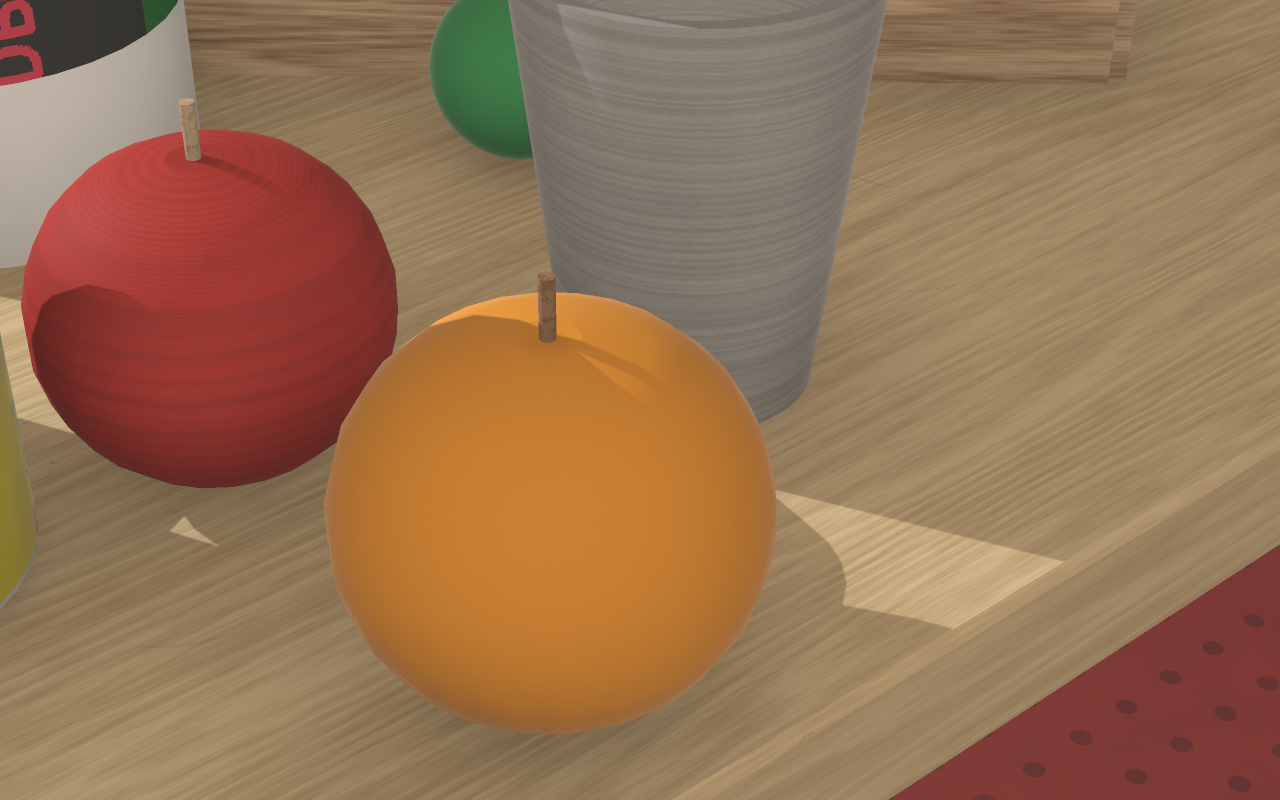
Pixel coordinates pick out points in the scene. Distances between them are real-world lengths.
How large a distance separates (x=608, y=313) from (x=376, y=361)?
0.212 feet

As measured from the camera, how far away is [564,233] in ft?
1.20

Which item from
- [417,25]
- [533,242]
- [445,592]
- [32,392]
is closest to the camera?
[445,592]

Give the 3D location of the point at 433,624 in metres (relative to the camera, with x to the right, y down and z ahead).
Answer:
(-0.028, 0.031, 0.286)

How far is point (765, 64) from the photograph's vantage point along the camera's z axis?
13.03 inches

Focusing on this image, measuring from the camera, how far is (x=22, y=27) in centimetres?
40.2

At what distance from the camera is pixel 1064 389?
0.39m

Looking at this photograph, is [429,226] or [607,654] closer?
[607,654]

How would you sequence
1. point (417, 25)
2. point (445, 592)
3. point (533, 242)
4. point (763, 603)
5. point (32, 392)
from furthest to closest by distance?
point (417, 25) > point (533, 242) > point (32, 392) > point (763, 603) > point (445, 592)

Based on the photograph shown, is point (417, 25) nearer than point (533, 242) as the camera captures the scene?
No

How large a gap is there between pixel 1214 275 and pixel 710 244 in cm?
12.9

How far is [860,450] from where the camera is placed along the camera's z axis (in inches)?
14.87

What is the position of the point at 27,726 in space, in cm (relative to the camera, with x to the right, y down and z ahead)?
(-9.3, 4.9, 31.9)

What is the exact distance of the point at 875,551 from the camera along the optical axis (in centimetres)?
35.4

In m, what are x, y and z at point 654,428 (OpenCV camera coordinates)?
(0.002, 0.004, 0.287)

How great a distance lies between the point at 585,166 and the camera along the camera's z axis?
0.35 metres

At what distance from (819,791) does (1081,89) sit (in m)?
0.23

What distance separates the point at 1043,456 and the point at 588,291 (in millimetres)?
87

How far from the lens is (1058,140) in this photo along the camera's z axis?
47.5 centimetres

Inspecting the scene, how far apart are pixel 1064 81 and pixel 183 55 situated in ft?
0.67

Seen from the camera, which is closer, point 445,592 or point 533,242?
point 445,592

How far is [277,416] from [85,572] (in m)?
0.04

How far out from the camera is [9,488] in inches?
13.07
